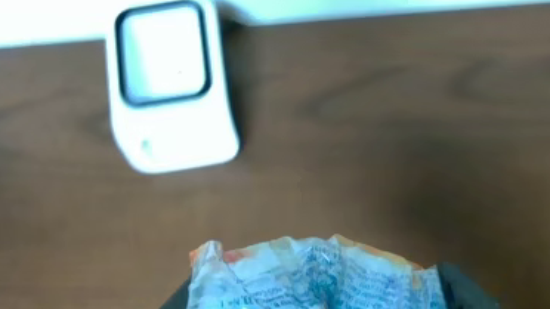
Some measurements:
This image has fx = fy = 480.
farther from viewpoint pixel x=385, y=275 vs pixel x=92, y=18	Pixel x=92, y=18
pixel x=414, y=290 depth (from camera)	81 millimetres
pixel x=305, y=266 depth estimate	84 millimetres
